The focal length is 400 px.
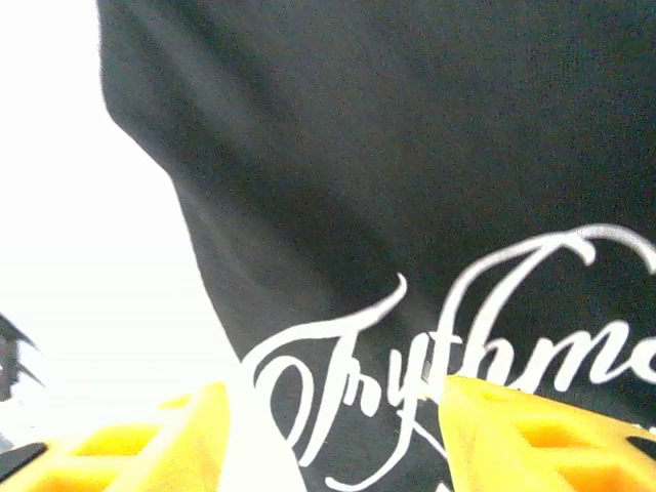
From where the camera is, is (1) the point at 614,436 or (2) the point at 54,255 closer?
(1) the point at 614,436

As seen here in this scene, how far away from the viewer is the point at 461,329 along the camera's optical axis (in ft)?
0.45

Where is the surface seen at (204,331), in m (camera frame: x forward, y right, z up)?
(0.195, -0.061, -0.042)

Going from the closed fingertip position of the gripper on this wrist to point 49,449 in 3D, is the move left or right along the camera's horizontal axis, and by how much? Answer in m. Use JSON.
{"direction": "left", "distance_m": 0.046}

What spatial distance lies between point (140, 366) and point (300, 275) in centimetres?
12.9

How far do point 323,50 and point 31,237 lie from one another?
8.95 inches

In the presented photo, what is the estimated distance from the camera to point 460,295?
135 millimetres

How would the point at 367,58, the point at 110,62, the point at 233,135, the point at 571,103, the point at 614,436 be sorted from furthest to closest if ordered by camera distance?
the point at 110,62, the point at 233,135, the point at 367,58, the point at 571,103, the point at 614,436

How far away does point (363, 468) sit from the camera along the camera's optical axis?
0.17 meters

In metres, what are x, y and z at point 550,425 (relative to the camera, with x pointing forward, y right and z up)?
(0.071, 0.040, -0.032)

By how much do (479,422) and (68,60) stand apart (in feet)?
0.77

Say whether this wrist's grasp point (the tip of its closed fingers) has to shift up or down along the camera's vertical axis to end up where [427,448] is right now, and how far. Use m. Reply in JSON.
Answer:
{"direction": "down", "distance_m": 0.043}

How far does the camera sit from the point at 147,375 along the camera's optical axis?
0.23 m

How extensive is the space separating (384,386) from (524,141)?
10.1 centimetres

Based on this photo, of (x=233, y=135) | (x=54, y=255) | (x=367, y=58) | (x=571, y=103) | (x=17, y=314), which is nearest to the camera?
(x=571, y=103)

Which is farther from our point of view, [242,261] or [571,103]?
[242,261]

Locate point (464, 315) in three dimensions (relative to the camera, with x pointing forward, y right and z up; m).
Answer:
(0.136, 0.046, -0.023)

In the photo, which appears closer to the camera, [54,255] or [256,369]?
[256,369]

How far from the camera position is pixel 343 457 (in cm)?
17.5

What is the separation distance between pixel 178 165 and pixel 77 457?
13.7cm

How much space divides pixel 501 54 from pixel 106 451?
0.13m

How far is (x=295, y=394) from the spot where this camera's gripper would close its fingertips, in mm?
92

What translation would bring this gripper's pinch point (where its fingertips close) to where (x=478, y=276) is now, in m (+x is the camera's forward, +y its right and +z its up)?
(0.037, 0.048, 0.026)

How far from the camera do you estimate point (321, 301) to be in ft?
0.53

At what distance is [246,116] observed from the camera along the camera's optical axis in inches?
6.01

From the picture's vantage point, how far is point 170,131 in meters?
0.17

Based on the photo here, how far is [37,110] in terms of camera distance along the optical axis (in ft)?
0.71
